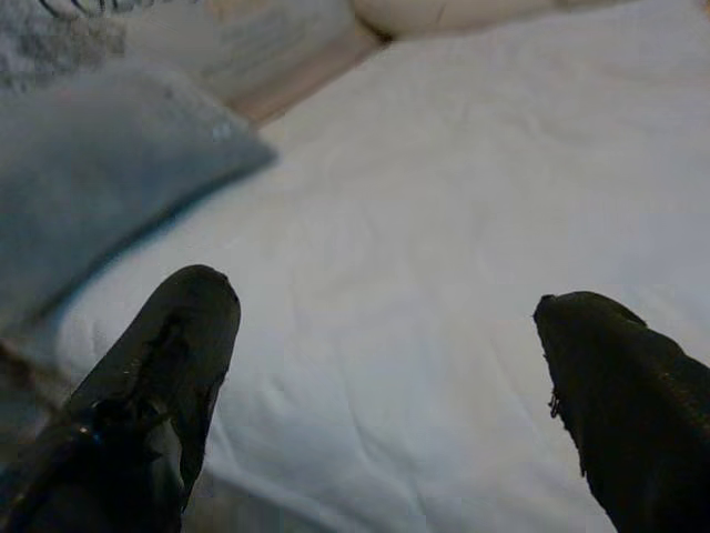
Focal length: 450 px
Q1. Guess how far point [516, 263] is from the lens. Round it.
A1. about 36 centimetres

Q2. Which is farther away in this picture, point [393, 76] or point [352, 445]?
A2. point [393, 76]

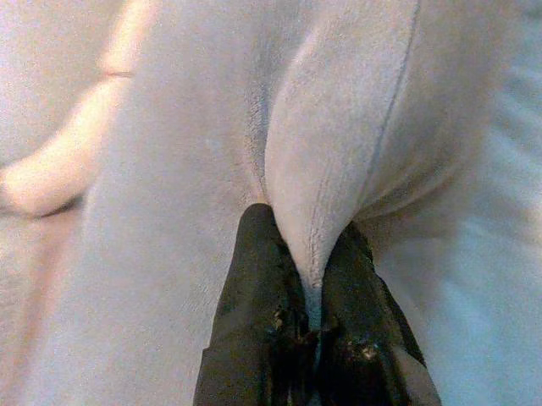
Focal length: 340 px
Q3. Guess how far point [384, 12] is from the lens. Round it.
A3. about 7 centimetres

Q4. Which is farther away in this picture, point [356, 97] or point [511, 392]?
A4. point [511, 392]

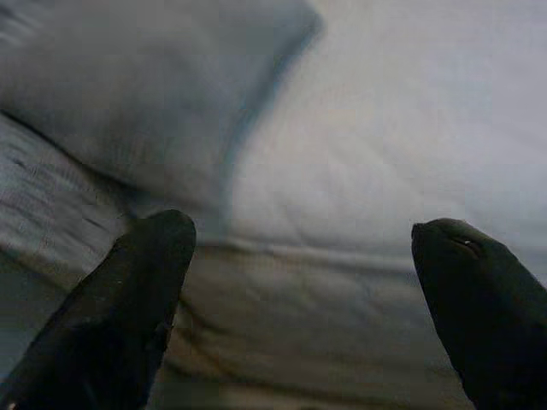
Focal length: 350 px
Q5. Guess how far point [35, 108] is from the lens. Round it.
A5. about 29 centimetres

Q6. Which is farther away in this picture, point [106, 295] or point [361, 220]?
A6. point [361, 220]

